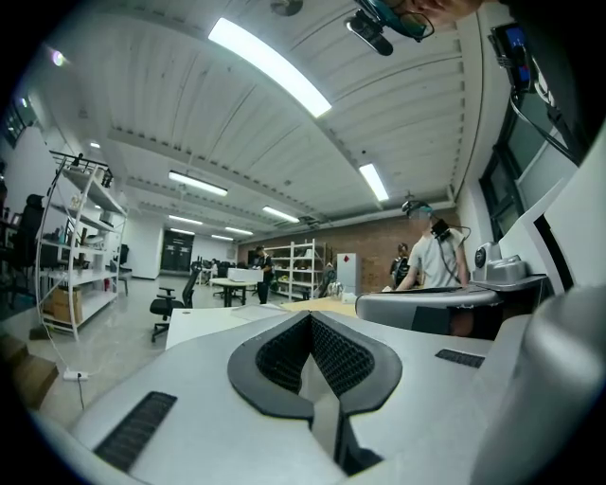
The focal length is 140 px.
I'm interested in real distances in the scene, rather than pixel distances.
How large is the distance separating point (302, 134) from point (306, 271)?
3675 mm

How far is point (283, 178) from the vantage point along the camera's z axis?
281.2 cm

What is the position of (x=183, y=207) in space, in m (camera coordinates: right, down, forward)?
(-4.402, -1.182, 4.100)

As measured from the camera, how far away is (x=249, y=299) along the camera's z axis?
4.09m

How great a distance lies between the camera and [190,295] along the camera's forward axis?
164.7cm

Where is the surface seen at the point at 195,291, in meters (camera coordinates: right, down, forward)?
(-3.797, 1.714, 4.015)

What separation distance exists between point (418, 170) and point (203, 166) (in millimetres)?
3947

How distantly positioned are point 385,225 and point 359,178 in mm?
1934

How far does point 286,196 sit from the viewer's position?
357.7 cm

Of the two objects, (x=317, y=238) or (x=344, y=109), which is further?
(x=317, y=238)

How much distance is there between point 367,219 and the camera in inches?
150.15

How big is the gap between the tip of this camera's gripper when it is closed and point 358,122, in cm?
214.3

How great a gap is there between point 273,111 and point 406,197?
107.85 inches

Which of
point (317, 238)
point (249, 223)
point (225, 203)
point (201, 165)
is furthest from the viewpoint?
point (249, 223)

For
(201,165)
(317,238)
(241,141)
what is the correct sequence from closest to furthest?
(241,141) → (201,165) → (317,238)

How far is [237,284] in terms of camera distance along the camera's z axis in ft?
8.01

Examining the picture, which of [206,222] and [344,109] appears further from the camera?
[206,222]

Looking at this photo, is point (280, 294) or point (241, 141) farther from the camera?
point (280, 294)

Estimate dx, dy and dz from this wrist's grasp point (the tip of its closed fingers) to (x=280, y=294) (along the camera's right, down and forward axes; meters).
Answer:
(-1.020, 1.996, 5.176)

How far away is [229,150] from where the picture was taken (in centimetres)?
196.1

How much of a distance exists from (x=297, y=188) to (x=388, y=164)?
193.8 cm

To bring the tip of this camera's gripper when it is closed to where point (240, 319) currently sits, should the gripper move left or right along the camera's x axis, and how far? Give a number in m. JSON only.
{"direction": "left", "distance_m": 0.423}

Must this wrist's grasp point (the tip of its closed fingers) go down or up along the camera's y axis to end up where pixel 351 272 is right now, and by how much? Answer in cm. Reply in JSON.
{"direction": "down", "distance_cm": 72.7}

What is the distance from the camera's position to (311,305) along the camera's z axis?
1323 millimetres

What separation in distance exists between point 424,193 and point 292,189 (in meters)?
3.22

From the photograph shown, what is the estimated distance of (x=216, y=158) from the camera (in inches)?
83.38

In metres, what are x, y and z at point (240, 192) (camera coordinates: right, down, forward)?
(-1.716, -1.241, 3.376)
